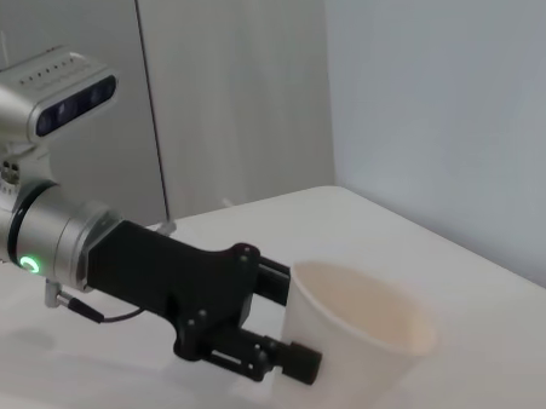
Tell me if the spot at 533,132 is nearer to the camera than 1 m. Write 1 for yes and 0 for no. 1
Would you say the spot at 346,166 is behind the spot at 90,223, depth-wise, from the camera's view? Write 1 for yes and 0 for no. 1
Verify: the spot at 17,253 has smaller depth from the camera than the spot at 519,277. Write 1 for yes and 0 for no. 1
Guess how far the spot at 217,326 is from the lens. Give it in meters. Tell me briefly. It's about 0.404 m away.
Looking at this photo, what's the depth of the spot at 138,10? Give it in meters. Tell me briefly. Somewhere near 1.893 m.
